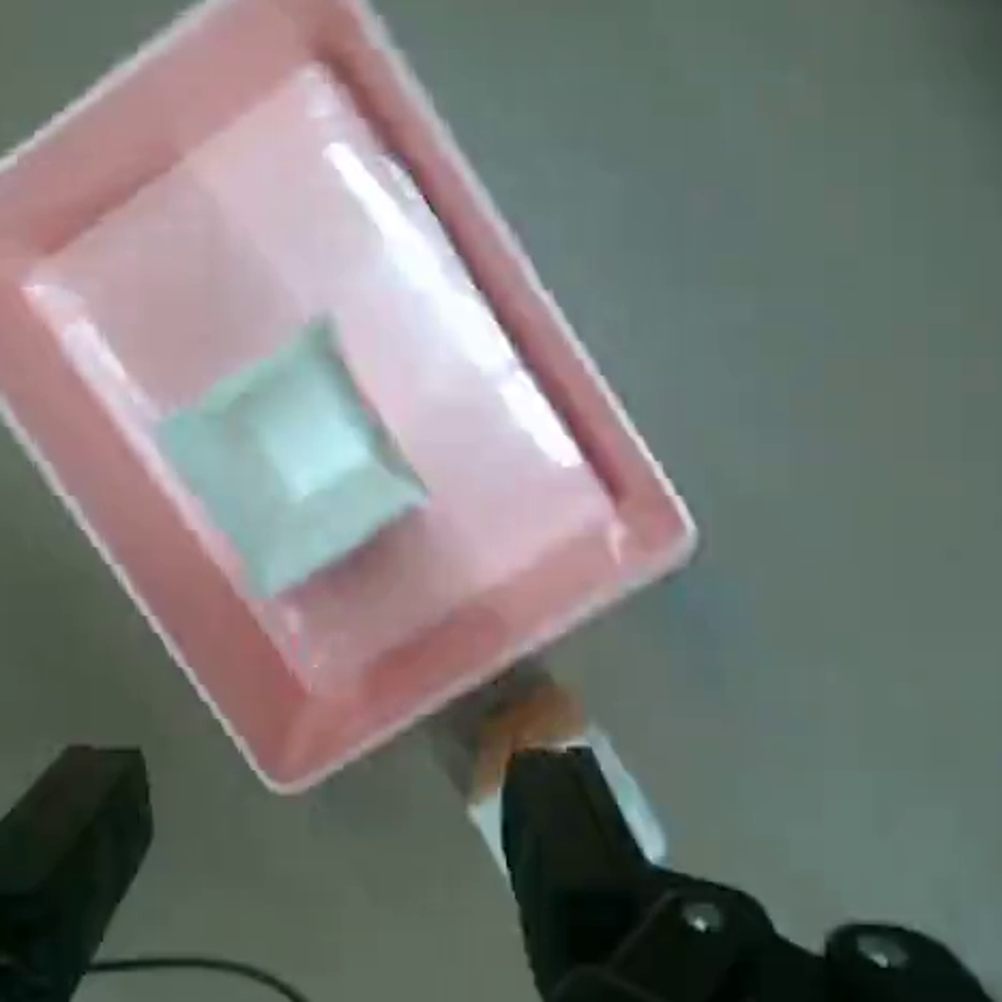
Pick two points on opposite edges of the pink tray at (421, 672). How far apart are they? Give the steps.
True span ≈ 32.0 cm
Edges: (99, 85), (475, 685)
Apparent span = √((475 − 99)² + (685 − 85)²) = 708 px
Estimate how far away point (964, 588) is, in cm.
46.9
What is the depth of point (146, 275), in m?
0.470
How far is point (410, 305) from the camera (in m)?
0.464
